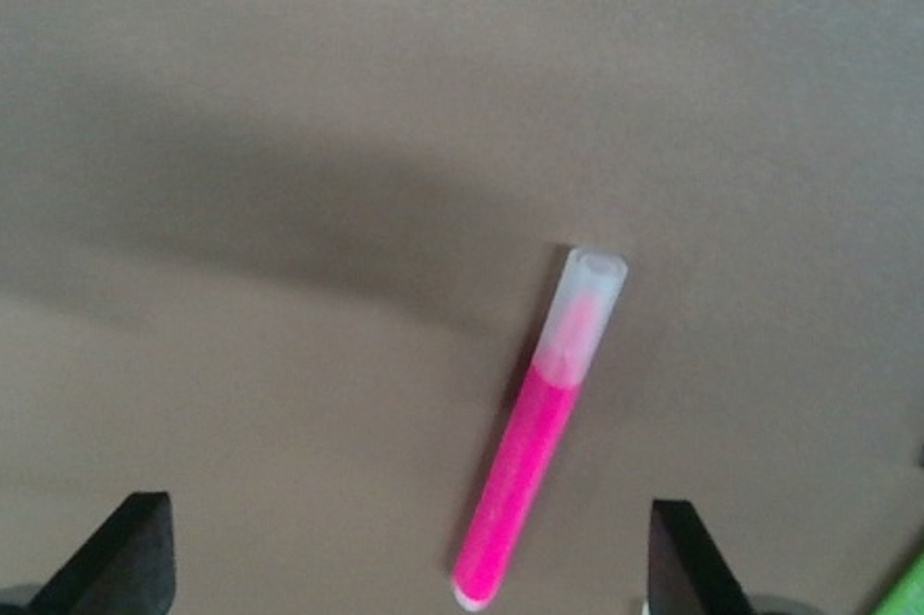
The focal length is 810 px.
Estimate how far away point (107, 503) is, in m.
0.262
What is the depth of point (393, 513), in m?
0.261
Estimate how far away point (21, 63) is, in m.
0.190
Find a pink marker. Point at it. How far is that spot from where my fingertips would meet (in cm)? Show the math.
Where the fingertips would meet: at (411, 547), depth ≈ 16.4 cm
Pink marker: at (593, 276), depth ≈ 21.0 cm
Ahead = object depth - fingertip depth = 21.0 - 16.4 = 4.6 cm
Right of the fingertips ≈ 4.4 cm
Down from the fingertips ≈ -5.3 cm
Distance = √(ahead² + right² + down²) = √(4.6² + 4.4² + (-5.3)²) = 8.3 cm
